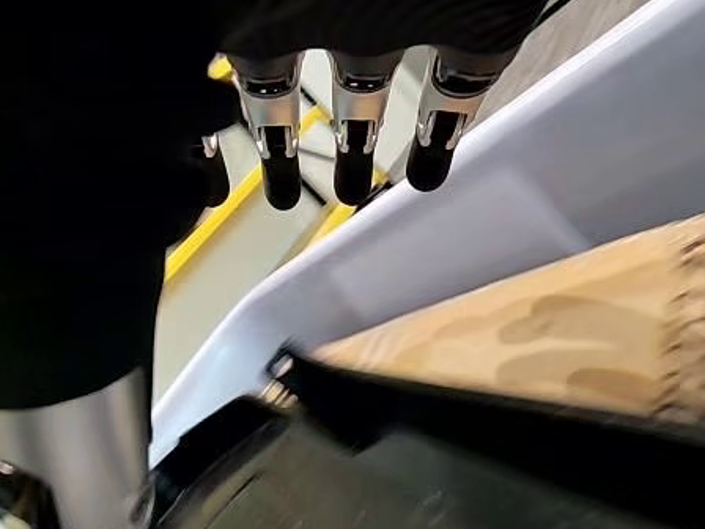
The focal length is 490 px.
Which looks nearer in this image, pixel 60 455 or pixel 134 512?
pixel 60 455

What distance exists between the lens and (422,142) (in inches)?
6.14

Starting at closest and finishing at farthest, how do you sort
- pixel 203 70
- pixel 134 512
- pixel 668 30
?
pixel 203 70
pixel 134 512
pixel 668 30

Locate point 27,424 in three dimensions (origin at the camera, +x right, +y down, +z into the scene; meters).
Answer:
(-0.053, 0.026, 0.077)

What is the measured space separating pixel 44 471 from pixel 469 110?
0.131 m

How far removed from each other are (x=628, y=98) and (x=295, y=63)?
0.613ft

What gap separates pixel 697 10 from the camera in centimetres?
22.0

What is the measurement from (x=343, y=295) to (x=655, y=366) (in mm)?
241

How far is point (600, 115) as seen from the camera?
25.3cm

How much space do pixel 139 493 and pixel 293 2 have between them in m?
0.097

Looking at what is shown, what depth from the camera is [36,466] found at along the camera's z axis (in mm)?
84

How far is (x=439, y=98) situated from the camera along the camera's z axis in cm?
13.8

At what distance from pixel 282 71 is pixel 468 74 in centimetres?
4.7

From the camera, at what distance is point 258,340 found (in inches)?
16.57

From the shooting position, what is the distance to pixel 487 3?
0.238 ft

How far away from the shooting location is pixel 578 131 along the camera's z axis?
0.260 m

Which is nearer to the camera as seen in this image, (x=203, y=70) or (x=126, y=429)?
(x=203, y=70)

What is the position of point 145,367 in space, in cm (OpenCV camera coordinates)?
(-3.6, 1.8, 8.5)

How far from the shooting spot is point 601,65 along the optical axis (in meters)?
0.246

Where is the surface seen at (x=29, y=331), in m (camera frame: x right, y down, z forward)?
(-0.045, 0.009, 0.067)

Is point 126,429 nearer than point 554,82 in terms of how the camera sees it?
Yes

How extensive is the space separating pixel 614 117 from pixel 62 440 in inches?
10.41

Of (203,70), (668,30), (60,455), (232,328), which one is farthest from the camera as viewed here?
(232,328)
